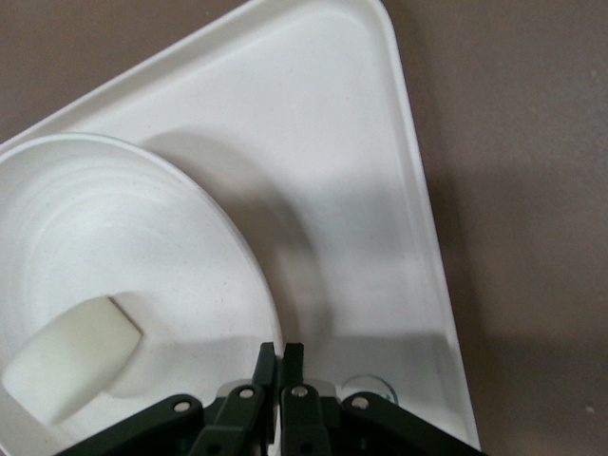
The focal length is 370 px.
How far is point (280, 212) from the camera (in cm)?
16.5
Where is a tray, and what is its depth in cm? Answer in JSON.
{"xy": [361, 190], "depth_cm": 14.6}
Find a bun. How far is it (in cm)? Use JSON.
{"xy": [71, 357], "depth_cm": 17.0}
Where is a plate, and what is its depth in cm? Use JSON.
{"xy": [123, 237], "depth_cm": 18.5}
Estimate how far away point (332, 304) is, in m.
0.157
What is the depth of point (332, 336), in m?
0.159
